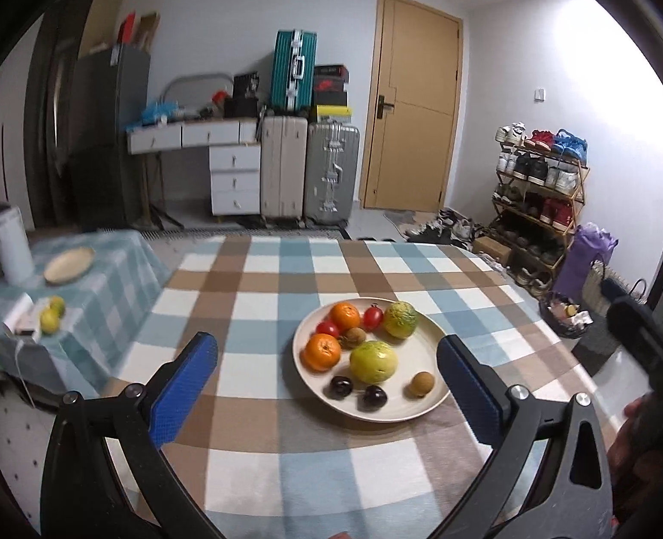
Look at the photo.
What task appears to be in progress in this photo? The gripper appears to be handling or arranging fruit on a plate.
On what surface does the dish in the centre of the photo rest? A table with a checked cloth
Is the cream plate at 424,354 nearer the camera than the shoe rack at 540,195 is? Yes.
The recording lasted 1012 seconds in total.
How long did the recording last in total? The recording lasted 1012 seconds.
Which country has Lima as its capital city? Peru
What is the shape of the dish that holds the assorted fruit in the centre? Round
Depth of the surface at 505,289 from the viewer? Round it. I'd estimate 0.5 m.
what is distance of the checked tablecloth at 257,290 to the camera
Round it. 0.4 m, roughly.
